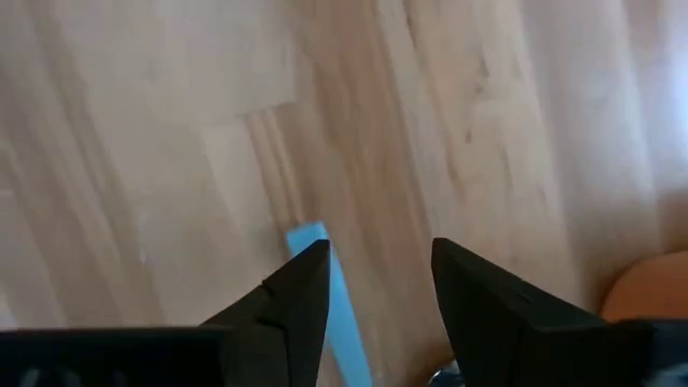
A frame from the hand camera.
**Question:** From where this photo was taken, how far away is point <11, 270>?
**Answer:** Relative to the camera, point <11, 270> sits at a depth of 5.1 in.

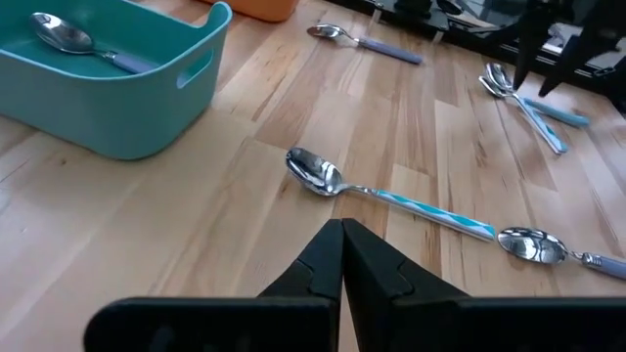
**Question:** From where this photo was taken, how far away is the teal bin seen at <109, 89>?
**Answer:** Relative to the camera, the teal bin seen at <109, 89> sits at a depth of 6.7 in.

